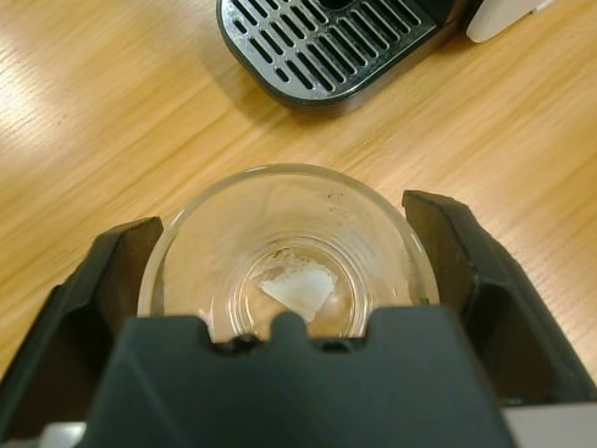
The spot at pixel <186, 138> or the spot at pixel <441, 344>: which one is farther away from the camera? the spot at pixel <186, 138>
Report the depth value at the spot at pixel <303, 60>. 162 mm
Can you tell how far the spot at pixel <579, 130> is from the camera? 181 mm
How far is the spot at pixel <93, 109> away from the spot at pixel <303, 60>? 112 mm
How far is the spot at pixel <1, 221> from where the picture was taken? 175 mm
